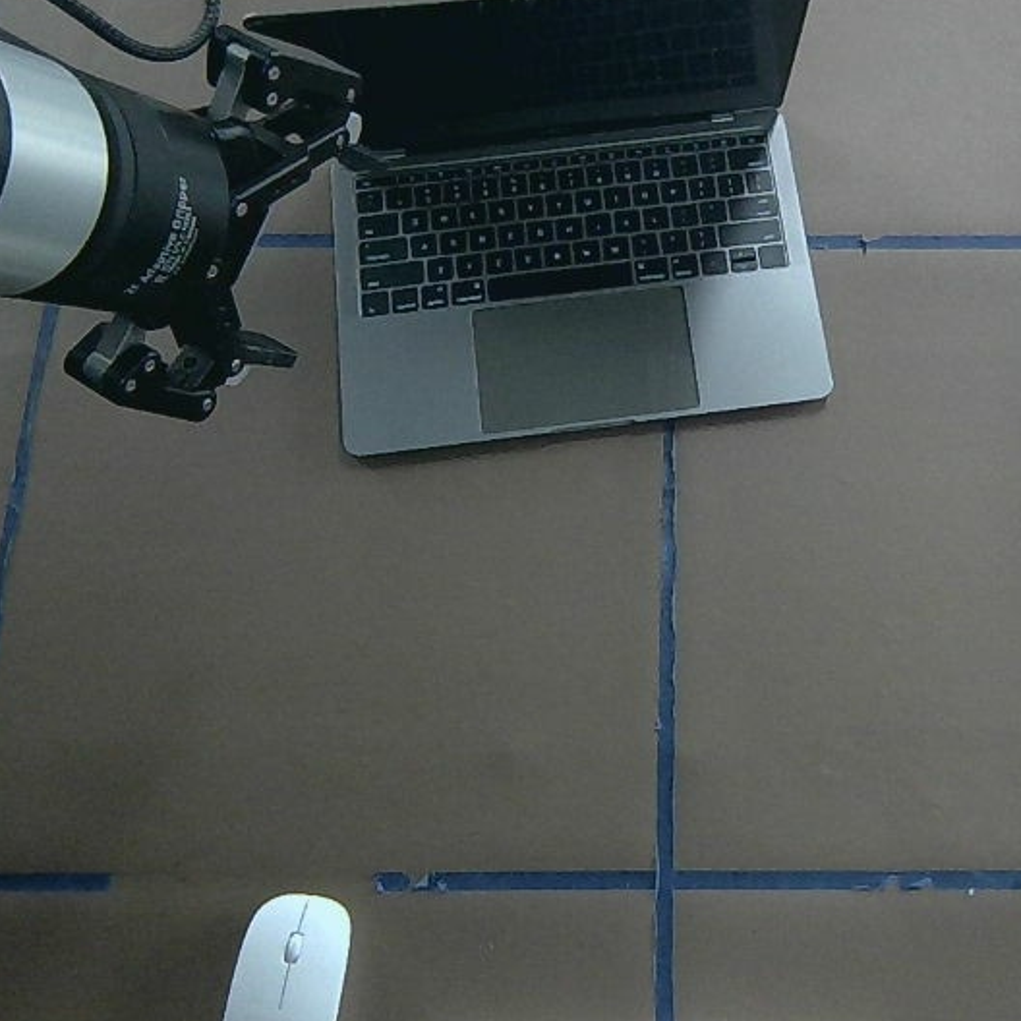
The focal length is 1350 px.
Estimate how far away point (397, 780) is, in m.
0.78
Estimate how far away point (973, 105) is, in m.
0.94
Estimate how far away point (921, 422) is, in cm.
85.4
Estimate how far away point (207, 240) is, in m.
0.46
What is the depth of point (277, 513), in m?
0.83
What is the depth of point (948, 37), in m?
0.96
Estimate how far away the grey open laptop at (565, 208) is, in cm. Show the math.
Actual size ≈ 31.2 cm
Opposite edges: (330, 232), (800, 184)
Size in pixels = sqrt((800 - 330)^2 + (232 - 184)^2) = 472 px
Distance from the camera = focal length * actual size / size in pixels = 1350 * 31.2 / 472 = 89.2 cm
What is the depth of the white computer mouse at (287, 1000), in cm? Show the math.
Actual size ≈ 5.8 cm
Opposite edges: (232, 991), (342, 1009)
Size in pixels = sqrt((342 - 232)^2 + (1009 - 991)^2) = 111 px
Distance from the camera = focal length * actual size / size in pixels = 1350 * 5.8 / 111 = 70.5 cm
